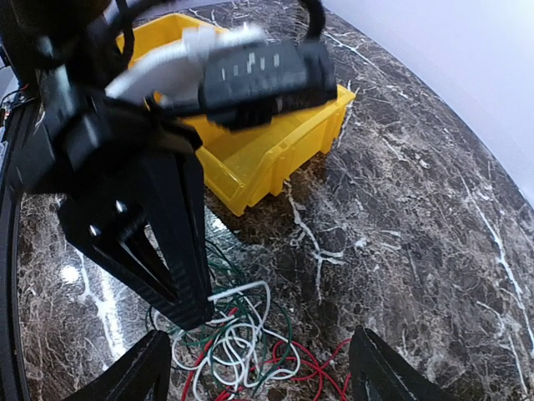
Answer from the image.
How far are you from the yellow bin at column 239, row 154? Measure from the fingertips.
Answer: 26.5 cm
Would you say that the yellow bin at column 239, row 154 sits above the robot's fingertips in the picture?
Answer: yes
